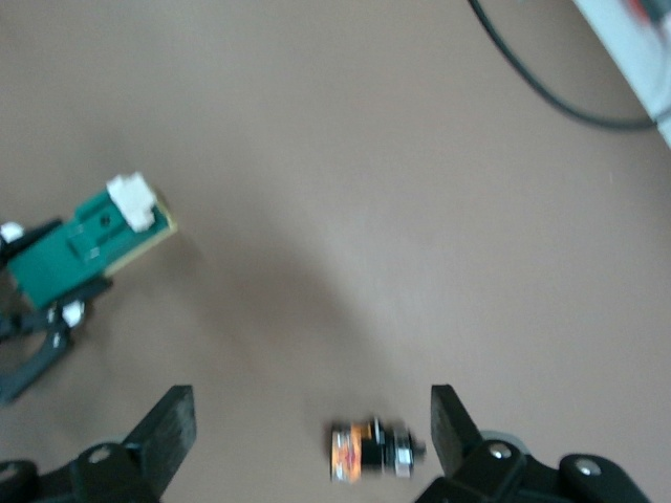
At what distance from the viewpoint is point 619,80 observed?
14.00 inches

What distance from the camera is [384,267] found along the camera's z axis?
348 mm

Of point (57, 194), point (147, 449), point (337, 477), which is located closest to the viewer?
point (147, 449)

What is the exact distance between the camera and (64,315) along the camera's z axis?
1.032ft

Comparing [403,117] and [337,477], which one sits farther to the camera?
[403,117]

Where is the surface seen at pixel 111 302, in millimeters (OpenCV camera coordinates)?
(-192, 42, 341)

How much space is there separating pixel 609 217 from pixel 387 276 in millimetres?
204

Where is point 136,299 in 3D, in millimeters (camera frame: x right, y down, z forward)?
(-171, 39, 342)

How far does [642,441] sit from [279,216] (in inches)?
14.70

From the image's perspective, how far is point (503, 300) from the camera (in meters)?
0.351

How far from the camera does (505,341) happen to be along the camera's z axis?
0.351 meters

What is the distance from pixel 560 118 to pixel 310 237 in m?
0.242

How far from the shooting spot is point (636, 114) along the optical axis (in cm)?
35.6

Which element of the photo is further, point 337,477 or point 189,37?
point 189,37

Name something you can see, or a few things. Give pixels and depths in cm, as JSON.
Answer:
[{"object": "small push button", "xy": [369, 451], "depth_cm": 31.7}]

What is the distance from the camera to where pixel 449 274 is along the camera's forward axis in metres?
0.350

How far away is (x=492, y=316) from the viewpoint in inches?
13.80

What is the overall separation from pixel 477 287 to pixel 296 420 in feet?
0.633
